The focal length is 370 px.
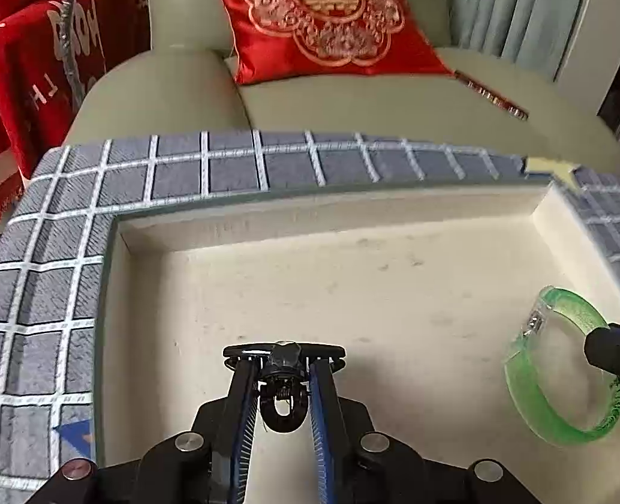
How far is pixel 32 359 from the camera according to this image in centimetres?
14.6

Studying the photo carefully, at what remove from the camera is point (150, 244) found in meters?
0.181

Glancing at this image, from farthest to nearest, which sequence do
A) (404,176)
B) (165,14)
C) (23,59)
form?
(165,14)
(23,59)
(404,176)

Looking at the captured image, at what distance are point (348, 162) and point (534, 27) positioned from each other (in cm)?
84.7

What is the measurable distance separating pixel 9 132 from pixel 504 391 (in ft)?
2.395

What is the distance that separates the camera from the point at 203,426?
0.079 m

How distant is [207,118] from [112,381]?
0.364 metres

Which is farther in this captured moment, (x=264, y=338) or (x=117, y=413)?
(x=264, y=338)

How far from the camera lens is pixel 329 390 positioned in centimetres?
9.4

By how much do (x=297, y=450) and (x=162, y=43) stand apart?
879 mm

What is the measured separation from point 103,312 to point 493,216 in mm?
245

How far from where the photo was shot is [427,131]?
1.603 ft

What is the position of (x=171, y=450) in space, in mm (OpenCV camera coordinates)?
(-29, 42, 66)

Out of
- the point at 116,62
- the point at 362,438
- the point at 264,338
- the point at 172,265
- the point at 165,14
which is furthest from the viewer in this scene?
the point at 116,62

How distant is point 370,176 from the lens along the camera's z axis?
0.260 metres

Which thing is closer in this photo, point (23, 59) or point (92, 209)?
point (92, 209)

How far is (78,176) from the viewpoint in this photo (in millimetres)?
233

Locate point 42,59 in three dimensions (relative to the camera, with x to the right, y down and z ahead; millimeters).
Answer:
(-448, -344, 450)

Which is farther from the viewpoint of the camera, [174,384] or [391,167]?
[391,167]

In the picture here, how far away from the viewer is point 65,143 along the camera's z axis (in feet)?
1.149

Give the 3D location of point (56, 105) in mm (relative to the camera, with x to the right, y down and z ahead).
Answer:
(-424, -259, 486)

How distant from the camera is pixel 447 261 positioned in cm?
20.9

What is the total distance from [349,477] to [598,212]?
0.359 meters
